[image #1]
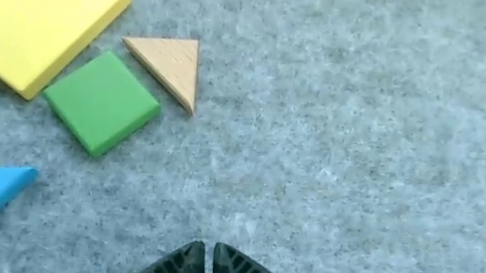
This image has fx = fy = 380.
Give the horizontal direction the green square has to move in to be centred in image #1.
right

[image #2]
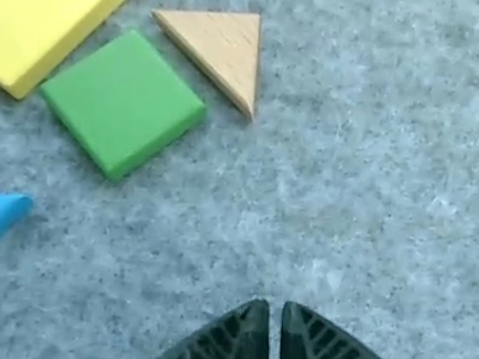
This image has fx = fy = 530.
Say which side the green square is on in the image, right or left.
left

